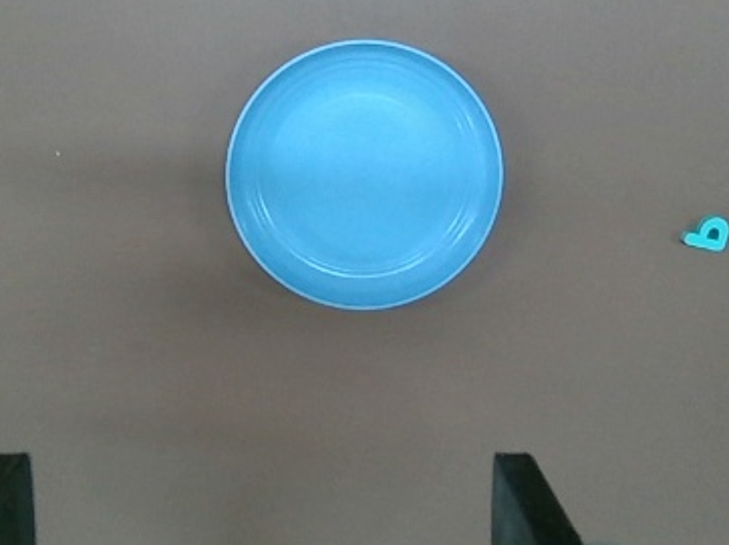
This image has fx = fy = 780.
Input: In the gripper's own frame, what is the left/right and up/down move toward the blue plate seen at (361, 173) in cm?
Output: 4.4 centimeters right, 2.8 centimeters up.
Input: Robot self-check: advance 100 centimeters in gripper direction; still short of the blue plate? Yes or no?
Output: No.
